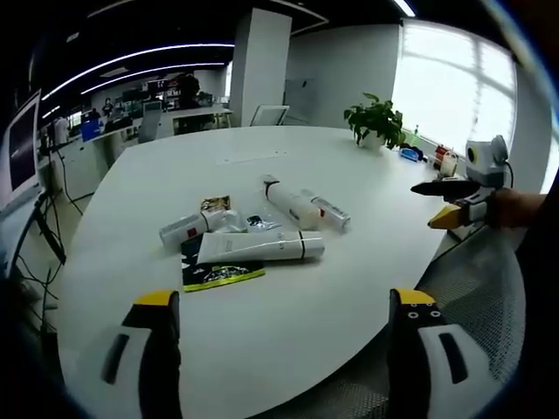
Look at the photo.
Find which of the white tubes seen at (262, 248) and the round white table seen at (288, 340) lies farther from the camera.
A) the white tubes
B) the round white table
A)
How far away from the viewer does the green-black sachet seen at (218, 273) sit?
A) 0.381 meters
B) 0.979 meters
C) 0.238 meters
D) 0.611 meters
C)
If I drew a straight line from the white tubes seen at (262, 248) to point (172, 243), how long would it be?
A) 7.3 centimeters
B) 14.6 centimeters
B)
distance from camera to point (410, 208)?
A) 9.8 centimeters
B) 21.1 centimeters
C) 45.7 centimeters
C)
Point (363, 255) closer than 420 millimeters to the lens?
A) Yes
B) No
A)
